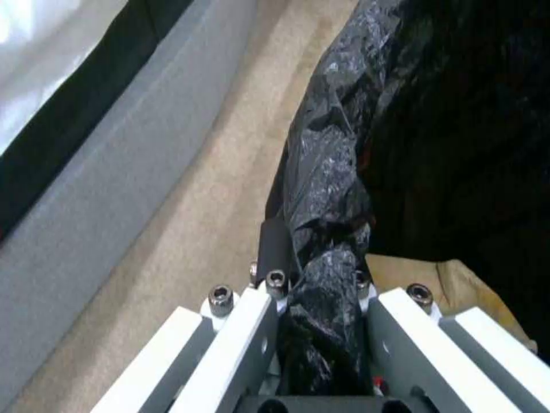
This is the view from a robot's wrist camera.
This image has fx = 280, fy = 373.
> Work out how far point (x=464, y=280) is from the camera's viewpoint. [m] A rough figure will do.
0.23 m.
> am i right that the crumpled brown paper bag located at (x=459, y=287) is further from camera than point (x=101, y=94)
no
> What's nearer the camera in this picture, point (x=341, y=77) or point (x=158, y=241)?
It's point (x=341, y=77).
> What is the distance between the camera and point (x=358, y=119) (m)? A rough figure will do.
Around 0.13 m.
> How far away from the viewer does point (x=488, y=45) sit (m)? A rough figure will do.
Point (x=488, y=45) sits about 0.16 m away.
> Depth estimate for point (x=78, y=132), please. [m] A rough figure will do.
Point (x=78, y=132) sits about 0.37 m away.
